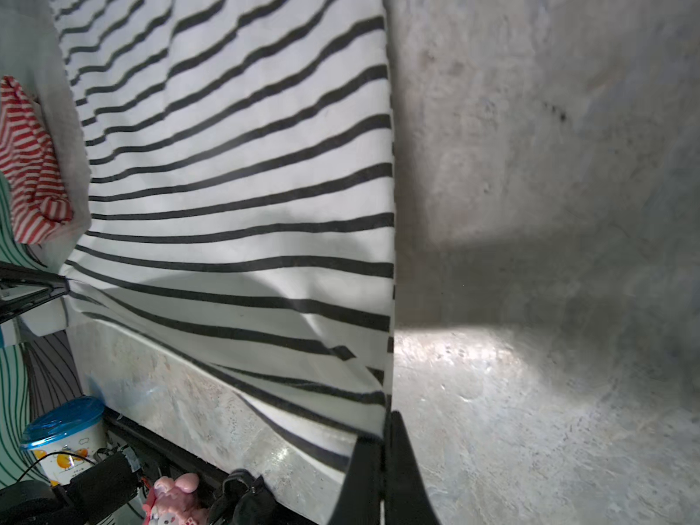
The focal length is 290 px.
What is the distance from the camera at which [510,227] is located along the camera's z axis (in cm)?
10.6

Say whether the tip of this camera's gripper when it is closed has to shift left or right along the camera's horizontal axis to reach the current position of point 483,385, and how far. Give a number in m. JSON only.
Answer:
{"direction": "right", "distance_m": 0.050}

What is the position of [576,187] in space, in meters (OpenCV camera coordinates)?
(0.076, -0.024, 0.091)

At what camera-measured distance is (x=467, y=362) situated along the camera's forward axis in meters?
0.127

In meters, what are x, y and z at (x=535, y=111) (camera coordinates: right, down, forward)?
(0.064, -0.049, 0.095)

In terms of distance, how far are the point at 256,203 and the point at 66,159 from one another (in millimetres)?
407

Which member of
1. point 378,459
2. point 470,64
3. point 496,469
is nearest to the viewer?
point 378,459

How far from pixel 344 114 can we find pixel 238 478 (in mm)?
297

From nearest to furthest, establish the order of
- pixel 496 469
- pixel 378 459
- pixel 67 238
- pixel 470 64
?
pixel 378 459
pixel 470 64
pixel 496 469
pixel 67 238

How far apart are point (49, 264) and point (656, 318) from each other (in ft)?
2.618

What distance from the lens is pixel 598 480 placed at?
10.3 cm

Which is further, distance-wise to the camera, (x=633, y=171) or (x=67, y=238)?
(x=67, y=238)

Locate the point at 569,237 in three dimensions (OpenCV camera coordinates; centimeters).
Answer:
(7.7, -0.8, 9.5)

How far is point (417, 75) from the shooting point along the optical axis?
0.383 ft

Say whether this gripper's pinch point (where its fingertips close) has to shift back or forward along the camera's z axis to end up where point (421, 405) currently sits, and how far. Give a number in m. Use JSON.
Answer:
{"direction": "forward", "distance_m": 0.052}

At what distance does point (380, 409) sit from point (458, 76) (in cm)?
11.4

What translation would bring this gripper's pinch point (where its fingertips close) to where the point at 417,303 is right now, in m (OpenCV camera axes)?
(0.023, -0.031, 0.042)

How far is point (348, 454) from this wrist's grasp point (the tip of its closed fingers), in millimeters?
65

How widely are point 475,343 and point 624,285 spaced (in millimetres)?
56

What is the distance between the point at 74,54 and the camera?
310mm

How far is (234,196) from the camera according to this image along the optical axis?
0.175 m

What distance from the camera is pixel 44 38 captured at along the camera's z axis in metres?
0.375

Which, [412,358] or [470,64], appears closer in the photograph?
[470,64]

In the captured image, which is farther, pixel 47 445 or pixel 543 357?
pixel 47 445

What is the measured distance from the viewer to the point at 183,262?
0.708 ft

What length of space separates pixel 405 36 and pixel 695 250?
12.1 centimetres

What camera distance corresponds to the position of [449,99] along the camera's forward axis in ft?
0.365
